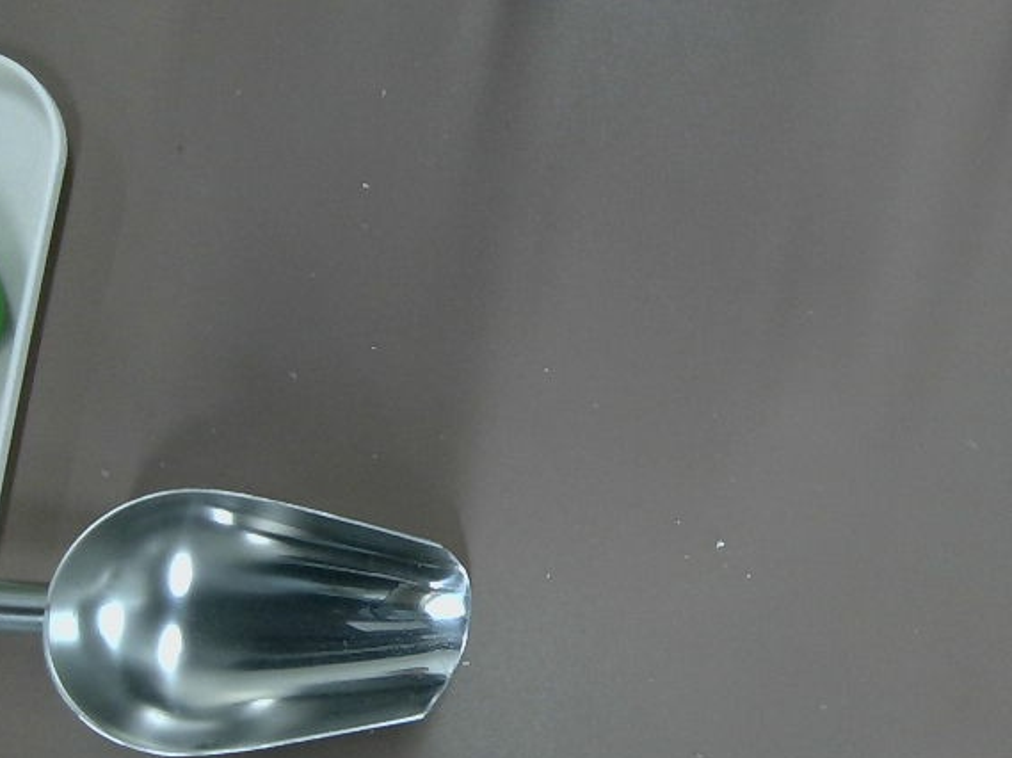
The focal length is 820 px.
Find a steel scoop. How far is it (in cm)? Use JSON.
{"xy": [214, 621], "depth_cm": 30.4}
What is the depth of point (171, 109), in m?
0.33
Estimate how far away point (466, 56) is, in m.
0.33
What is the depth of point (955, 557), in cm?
33.7
